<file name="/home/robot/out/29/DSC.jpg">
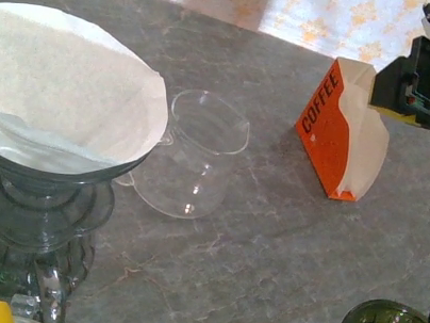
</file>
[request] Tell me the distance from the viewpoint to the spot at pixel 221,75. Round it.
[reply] 60 centimeters
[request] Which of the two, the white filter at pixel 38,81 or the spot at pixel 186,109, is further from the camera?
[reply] The spot at pixel 186,109
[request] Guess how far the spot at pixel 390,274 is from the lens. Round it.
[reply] 51 centimeters
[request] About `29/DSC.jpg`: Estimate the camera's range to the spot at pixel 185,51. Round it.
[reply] 60 centimeters
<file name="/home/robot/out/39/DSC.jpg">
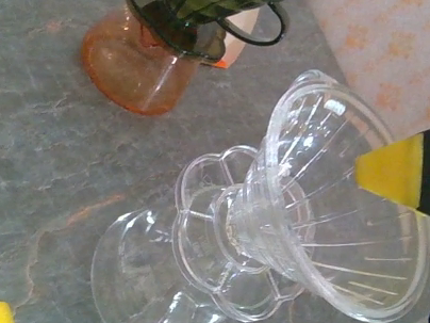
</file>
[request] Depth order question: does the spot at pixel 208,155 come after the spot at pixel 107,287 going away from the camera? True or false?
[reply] True
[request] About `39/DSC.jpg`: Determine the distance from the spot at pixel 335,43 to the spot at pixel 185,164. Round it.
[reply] 59 centimeters
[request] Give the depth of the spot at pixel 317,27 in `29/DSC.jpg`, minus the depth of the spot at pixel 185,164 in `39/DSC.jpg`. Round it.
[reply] 37 centimeters
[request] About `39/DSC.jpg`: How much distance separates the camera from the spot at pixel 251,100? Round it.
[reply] 53 centimeters
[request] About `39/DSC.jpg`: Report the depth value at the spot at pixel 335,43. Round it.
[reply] 86 centimeters
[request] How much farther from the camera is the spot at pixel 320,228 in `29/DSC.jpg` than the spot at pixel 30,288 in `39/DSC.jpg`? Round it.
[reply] 24 centimeters
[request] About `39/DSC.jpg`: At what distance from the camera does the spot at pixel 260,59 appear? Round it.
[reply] 60 centimeters
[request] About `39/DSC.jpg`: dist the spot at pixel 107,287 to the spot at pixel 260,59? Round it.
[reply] 41 centimeters
